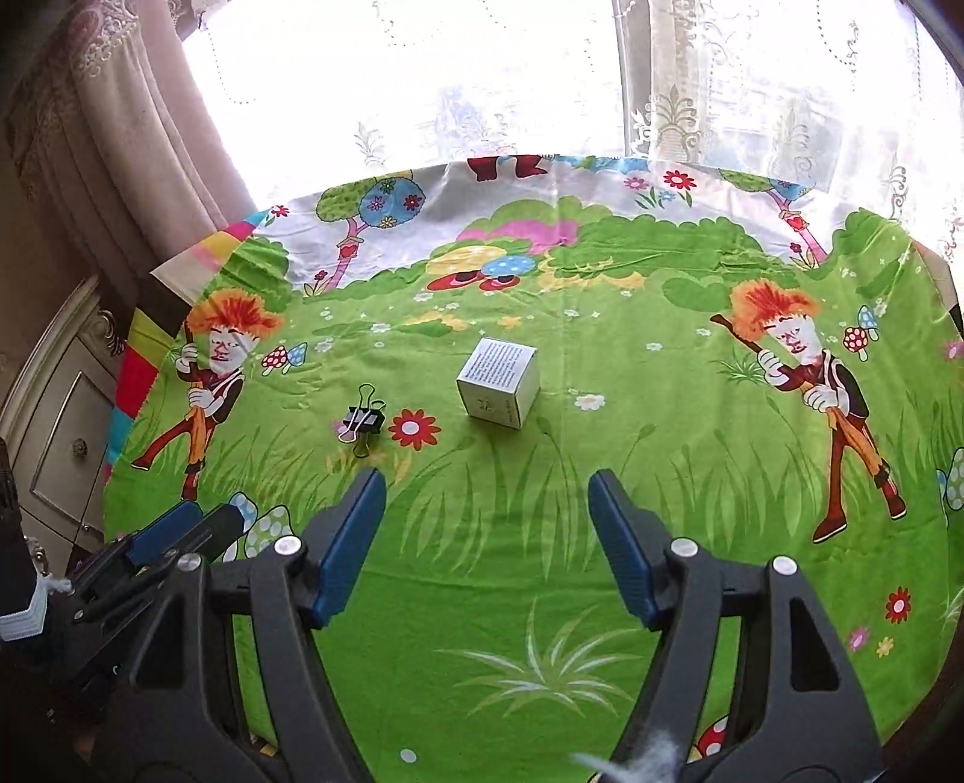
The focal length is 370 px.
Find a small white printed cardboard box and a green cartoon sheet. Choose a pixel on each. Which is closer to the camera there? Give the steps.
Small white printed cardboard box: at (497, 382), depth ≈ 22.5 cm
Green cartoon sheet: at (487, 651), depth ≈ 15.9 cm
Comparison: 15.9 < 22.5
Closer: green cartoon sheet
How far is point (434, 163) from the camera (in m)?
0.47
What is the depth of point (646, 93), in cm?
36.1
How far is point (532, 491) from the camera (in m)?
0.22
